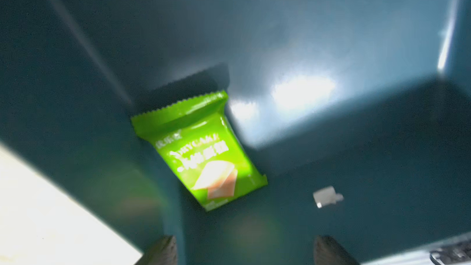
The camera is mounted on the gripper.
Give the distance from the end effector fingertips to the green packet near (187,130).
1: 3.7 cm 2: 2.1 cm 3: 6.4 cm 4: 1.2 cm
3: 6.4 cm
